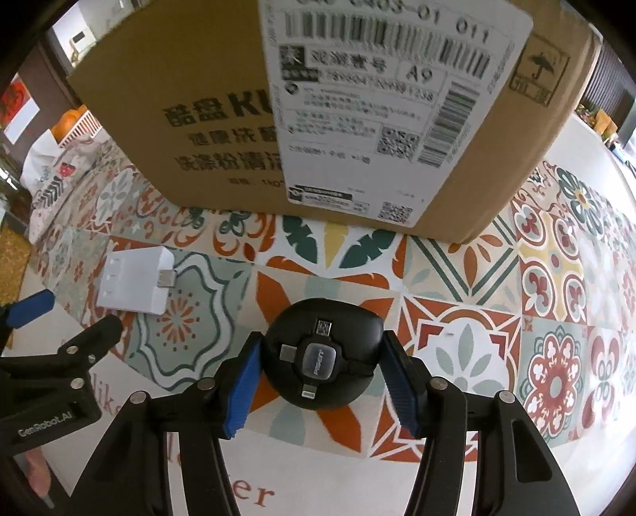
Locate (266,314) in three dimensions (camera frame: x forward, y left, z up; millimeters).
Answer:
(140, 33, -24)

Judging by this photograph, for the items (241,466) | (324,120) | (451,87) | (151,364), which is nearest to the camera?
(451,87)

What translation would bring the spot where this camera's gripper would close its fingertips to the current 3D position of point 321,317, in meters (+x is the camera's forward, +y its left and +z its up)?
(-0.024, 0.001, 0.017)

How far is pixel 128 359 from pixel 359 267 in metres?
0.185

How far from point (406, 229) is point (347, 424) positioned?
118 millimetres

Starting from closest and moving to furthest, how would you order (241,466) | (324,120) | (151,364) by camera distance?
(324,120) → (241,466) → (151,364)

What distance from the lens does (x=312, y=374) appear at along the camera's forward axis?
9.7 cm

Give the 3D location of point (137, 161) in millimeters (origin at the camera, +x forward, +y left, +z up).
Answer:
(119, 125, 76)

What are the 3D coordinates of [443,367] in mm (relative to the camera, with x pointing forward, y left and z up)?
(120, -69, -53)

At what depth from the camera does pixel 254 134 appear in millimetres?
93

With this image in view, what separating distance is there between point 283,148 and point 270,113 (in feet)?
0.066

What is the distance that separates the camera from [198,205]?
0.167 meters

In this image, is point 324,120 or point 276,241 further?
point 276,241

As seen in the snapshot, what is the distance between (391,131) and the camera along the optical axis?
3.08 inches

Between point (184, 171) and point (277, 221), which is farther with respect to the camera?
point (277, 221)

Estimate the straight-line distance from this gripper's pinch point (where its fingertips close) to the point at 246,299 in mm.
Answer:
54

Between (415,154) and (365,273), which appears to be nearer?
(415,154)

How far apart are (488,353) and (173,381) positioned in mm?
202

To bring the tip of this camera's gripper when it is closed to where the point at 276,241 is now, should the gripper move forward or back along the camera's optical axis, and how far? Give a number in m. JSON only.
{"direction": "forward", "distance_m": 0.027}

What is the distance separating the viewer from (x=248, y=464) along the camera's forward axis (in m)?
0.108

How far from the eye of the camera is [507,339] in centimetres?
11.9

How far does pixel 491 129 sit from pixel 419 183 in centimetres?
4.5

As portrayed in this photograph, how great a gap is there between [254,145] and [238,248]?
3.02 inches

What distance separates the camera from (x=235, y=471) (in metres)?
0.107

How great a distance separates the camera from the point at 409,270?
5.58 inches

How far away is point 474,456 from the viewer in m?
0.095

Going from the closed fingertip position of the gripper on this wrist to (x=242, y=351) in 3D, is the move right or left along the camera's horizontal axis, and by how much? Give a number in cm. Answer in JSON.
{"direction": "left", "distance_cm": 3.5}
